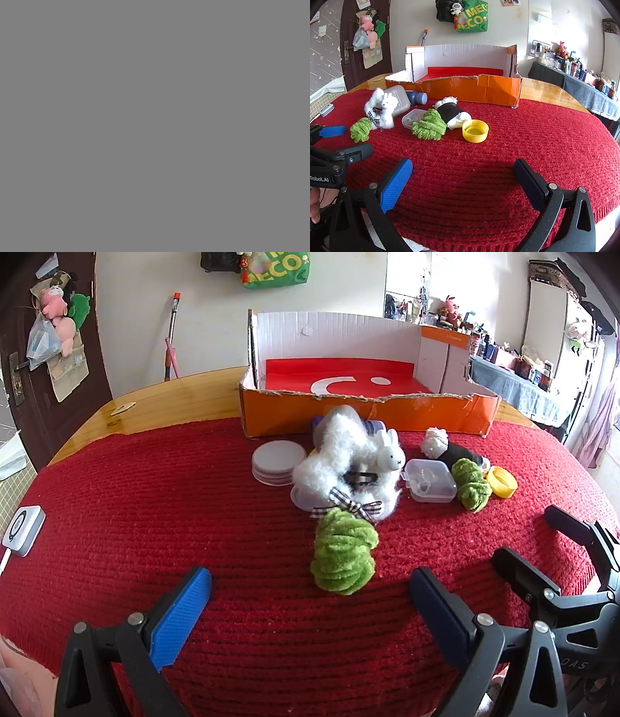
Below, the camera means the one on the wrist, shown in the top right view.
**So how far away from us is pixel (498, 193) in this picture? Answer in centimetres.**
I'd estimate 8.8 centimetres.

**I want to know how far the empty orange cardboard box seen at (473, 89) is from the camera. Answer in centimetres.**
It's 19.9 centimetres away.

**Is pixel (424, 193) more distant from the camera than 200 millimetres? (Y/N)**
N

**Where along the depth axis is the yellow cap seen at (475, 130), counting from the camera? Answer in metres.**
About 0.150 metres from the camera.

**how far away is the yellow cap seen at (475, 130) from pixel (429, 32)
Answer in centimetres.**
I'd say 147.9 centimetres.

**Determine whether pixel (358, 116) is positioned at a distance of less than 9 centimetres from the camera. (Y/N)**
N

